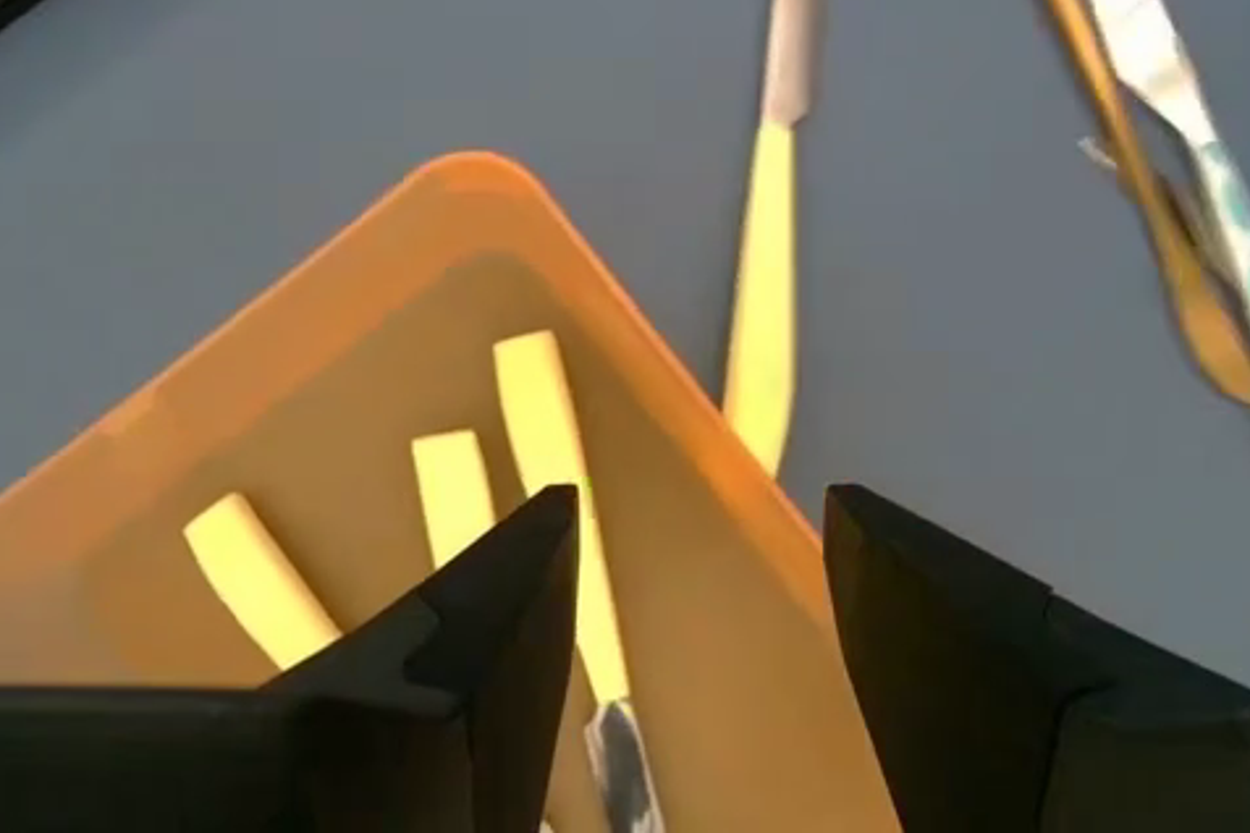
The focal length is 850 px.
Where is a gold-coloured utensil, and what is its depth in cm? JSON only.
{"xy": [1227, 360], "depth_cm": 27.0}
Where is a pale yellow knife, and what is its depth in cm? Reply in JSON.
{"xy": [761, 323], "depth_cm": 25.1}
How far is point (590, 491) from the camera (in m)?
0.252
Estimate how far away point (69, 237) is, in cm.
24.8
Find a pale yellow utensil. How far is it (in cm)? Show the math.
Position in the image: (250, 572)
Edge pixels: (227, 605), (289, 561)
Span in the image = √((289 - 227)² + (605 - 561)²) = 76 px
Physical span ≈ 2.0 cm
Depth = focal length · physical span / span in the image = 850 · 2.0 / 76 = 22.4 cm
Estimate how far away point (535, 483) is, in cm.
24.1
